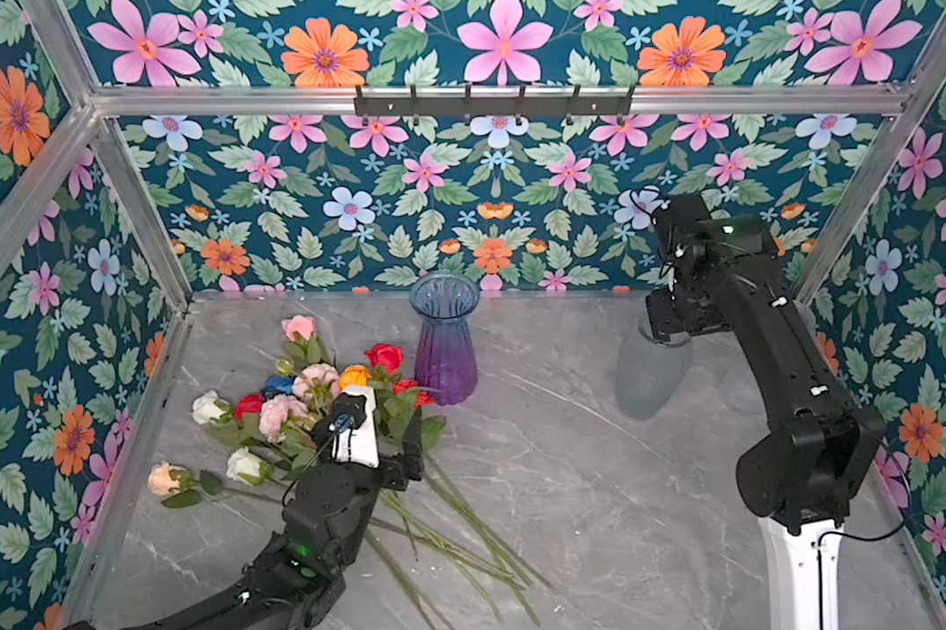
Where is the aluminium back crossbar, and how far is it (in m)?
(501, 104), 0.938 m
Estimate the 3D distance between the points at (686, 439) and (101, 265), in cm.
96.7
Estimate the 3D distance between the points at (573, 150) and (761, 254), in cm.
45.3
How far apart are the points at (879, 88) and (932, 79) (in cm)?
6.2
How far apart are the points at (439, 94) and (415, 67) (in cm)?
4.9
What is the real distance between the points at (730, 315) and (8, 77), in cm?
90.1
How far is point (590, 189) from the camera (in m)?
1.089
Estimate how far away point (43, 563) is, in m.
0.879
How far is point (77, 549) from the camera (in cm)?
95.1
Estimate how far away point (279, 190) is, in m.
1.082
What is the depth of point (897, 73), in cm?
93.1
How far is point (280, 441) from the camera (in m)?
0.986
